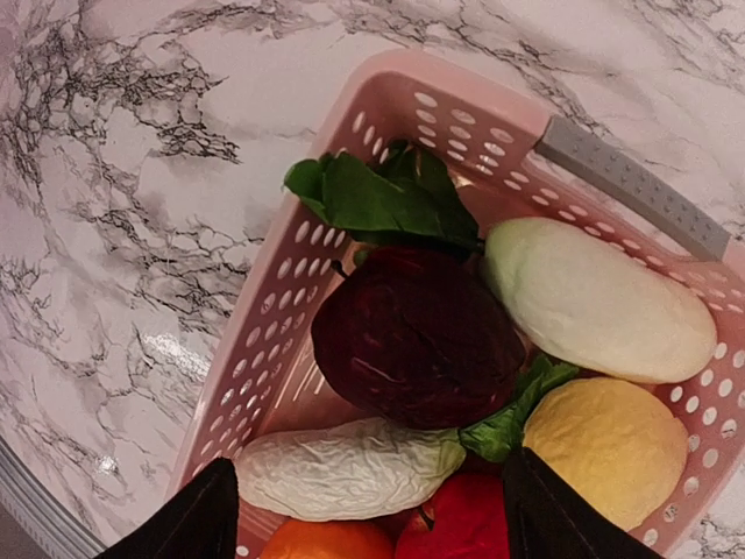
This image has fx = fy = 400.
### To centre the pink basket at (510, 151), which direction would be productive to pan, right or left?
right

### If the arm picks up objects in order from the right of the image to the left, which does it grab first, the orange ball or the green leaf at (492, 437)?
the green leaf

### Would it be false to say the green leaf is to the left of the orange ball from the camera's view?
yes

